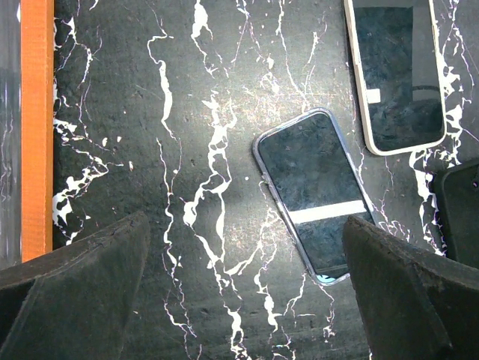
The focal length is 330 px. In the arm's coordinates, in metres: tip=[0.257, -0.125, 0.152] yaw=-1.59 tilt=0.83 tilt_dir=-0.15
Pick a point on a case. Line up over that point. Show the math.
Case: pixel (473, 187)
Spot straight below the gripper: (225, 194)
Error right in the image: about 0.241 m
Error up in the image: about 0.005 m
Image right, in the arm's axes = (cos(yaw), sin(yaw)) = (cos(-1.59), sin(-1.59)) = (-0.019, -1.000)
Image up, in the arm's axes = (-sin(yaw), cos(yaw)) = (1.000, -0.019)
Move = error right * image right + error up * image up = 0.241 * (-0.019, -1.000) + 0.005 * (1.000, -0.019) = (0.000, -0.241) m
Goal = tip + move = (0.257, -0.125) + (0.000, -0.241) = (0.257, -0.366) m
Distance to move = sqrt(0.000^2 + (-0.241)^2) = 0.241 m
Already lined up (within 0.02 m)? 0.241 >= 0.02, so no
